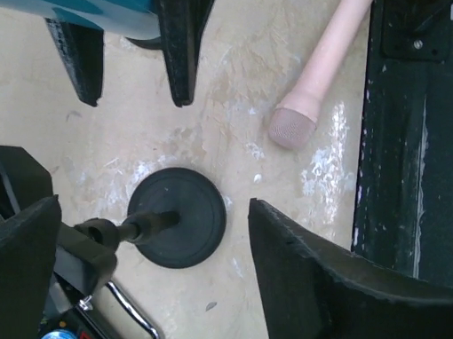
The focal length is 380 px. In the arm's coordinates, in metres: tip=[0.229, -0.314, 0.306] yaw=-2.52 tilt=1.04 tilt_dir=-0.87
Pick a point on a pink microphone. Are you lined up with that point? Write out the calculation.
Pink microphone: pixel (298, 109)
Going straight down, the gripper lands at: (198, 215)
Error right in the picture: about 0.105 m
Error up in the picture: about 0.106 m
Picture right, in the arm's axes = (cos(yaw), sin(yaw)) = (cos(-2.52), sin(-2.52)) = (-0.813, -0.582)
Picture up, in the arm's axes = (-sin(yaw), cos(yaw)) = (0.582, -0.813)
Move = error right * picture right + error up * picture up = 0.105 * (-0.813, -0.582) + 0.106 * (0.582, -0.813) = (-0.024, -0.147) m
Goal = tip + move = (0.229, -0.314) + (-0.024, -0.147) = (0.205, -0.461) m
Distance to move = sqrt((-0.024)^2 + (-0.147)^2) = 0.149 m
Lined up (within 0.02 m)? 0.149 >= 0.02, so no
